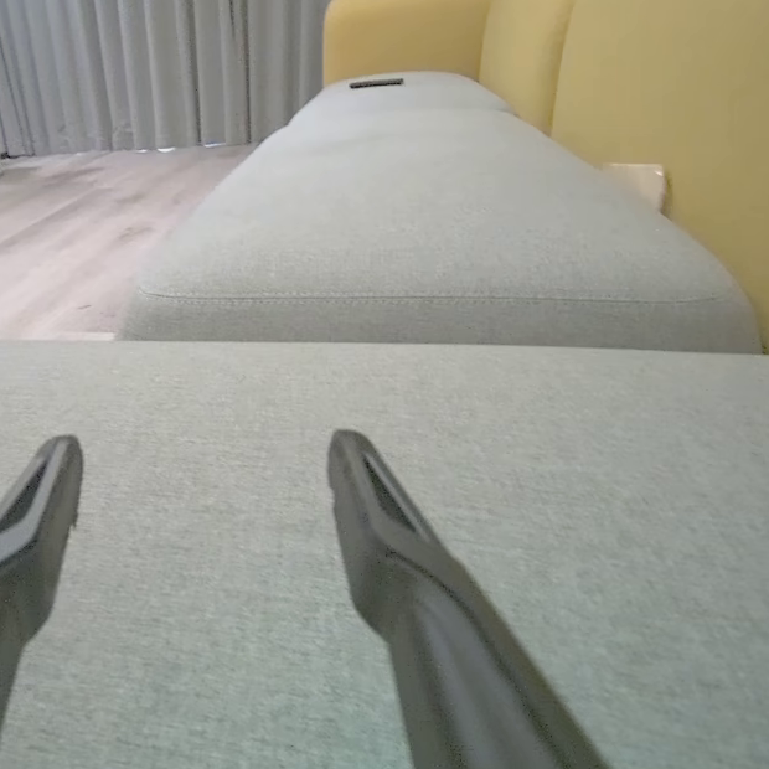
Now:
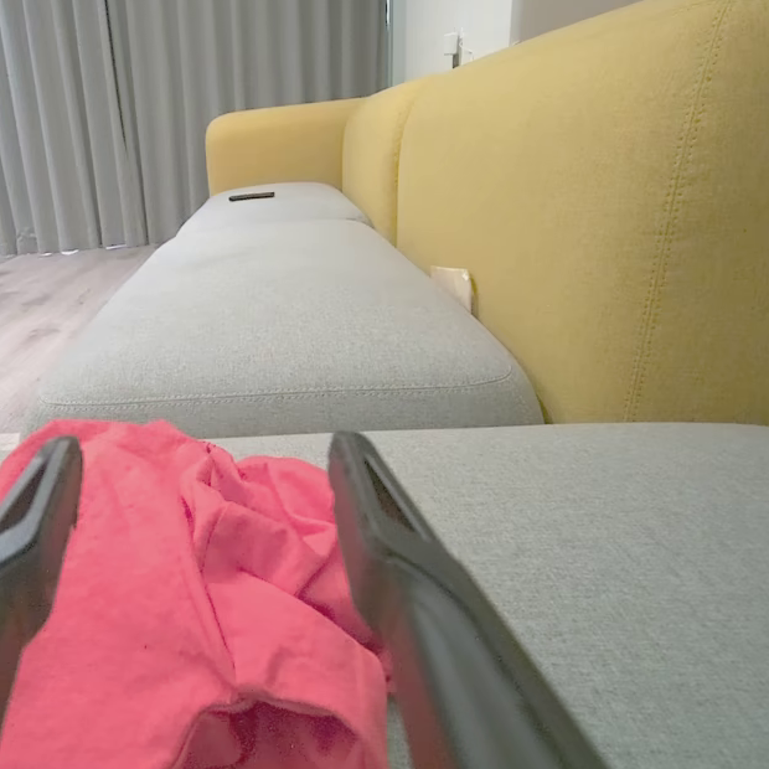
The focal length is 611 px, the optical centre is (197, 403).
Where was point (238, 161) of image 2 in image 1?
[360, 47]
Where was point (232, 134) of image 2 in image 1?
[356, 14]
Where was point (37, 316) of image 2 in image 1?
[131, 215]
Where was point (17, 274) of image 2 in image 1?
[112, 171]
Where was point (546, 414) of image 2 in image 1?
[765, 344]
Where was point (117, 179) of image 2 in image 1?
[221, 69]
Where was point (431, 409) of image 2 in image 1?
[623, 329]
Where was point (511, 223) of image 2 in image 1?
[743, 102]
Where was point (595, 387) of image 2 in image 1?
out of view
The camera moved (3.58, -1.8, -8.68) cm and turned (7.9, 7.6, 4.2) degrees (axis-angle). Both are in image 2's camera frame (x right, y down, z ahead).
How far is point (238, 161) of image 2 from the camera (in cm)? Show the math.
Same point in image 1: (360, 47)
Lens distortion: small
With the camera's turn undone = (360, 47) rotated by (-7.9, -7.6, -4.2) degrees = (247, 152)
Parallax in x = 247 − 238 = 9 px, too small to triangulate
Depth ≈ 283.4 cm
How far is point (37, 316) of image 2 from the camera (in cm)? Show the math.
Same point in image 1: (131, 215)
Lens distortion: small
With the camera's turn undone = (131, 215) rotated by (-7.9, -7.6, -4.2) degrees = (40, 309)
Parallax in y = 309 − 316 = -7 px, too small to triangulate
Depth ≈ 240.1 cm
